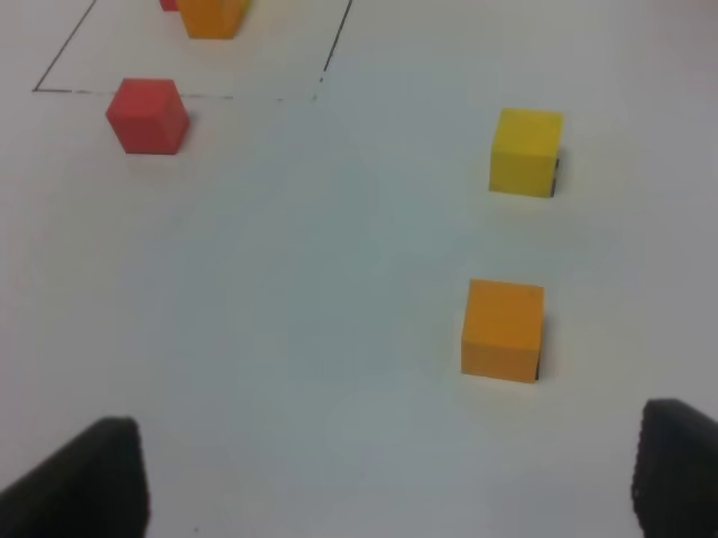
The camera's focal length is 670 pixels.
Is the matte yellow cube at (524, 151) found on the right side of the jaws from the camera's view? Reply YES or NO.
YES
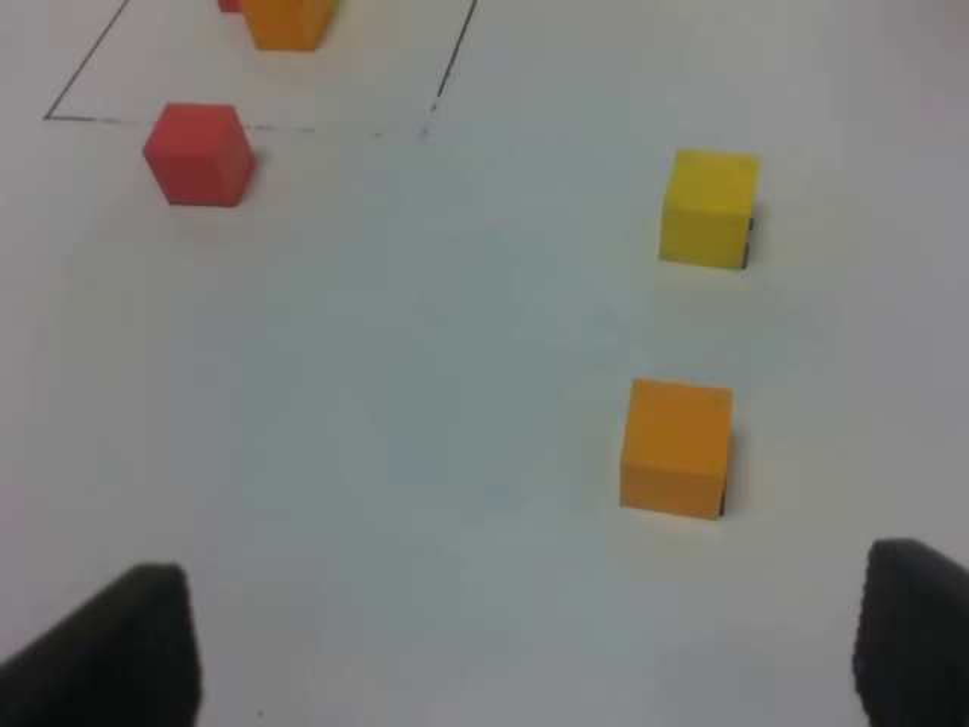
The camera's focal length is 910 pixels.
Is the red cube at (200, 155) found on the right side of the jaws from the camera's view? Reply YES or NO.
NO
